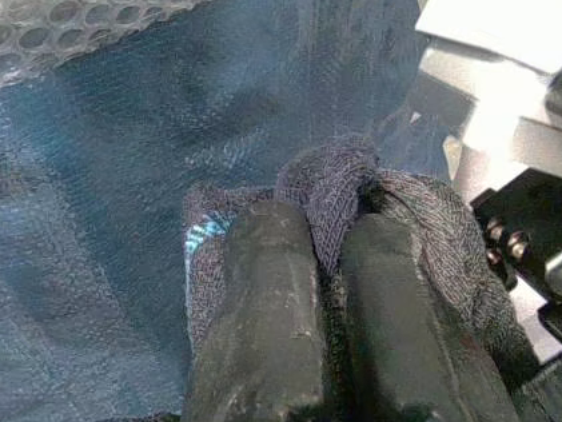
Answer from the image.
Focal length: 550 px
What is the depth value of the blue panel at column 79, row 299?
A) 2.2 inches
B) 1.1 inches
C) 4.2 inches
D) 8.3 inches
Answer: D
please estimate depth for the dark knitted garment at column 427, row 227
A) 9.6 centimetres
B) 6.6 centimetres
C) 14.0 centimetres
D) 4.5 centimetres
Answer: A
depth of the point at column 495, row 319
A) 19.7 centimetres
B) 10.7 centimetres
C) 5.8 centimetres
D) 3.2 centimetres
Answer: B
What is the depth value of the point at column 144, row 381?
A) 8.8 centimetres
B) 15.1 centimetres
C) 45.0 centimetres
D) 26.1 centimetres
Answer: D
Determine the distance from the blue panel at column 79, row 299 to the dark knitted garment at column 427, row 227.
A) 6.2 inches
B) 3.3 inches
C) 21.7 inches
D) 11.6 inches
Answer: A
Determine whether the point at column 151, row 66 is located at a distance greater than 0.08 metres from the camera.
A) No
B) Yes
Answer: B
